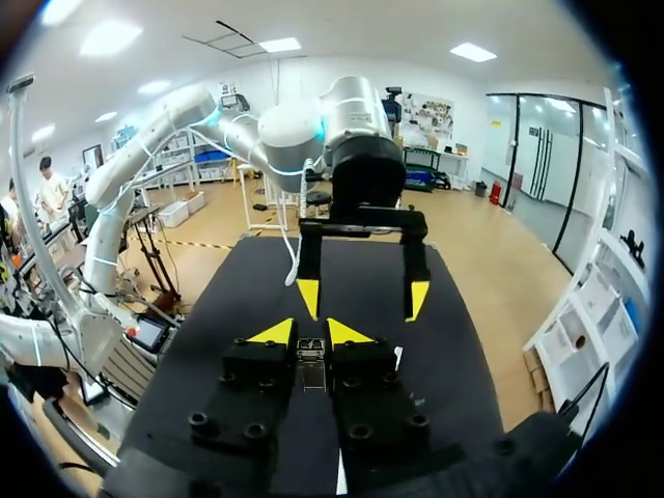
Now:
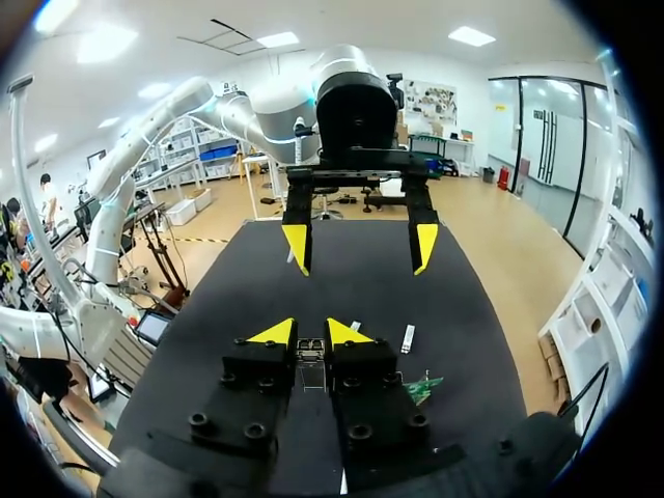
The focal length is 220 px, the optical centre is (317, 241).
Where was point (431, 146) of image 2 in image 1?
[425, 159]
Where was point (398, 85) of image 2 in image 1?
[397, 98]
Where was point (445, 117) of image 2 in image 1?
[441, 131]
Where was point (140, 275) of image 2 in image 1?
[131, 276]
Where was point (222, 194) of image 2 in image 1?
[215, 197]
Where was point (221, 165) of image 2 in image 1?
[215, 168]
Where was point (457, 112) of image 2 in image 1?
[452, 126]
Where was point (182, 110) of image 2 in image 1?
[183, 122]
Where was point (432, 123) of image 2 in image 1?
[427, 137]
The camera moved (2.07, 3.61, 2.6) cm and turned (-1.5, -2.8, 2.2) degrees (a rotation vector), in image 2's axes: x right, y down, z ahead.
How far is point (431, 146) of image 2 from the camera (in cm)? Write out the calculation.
Same point in image 1: (425, 159)
Lens distortion: too large to triangulate
Estimated depth ≈ 322.8 cm
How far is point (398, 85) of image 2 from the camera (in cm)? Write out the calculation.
Same point in image 1: (397, 98)
Lens distortion: too large to triangulate
Estimated depth ≈ 292.8 cm
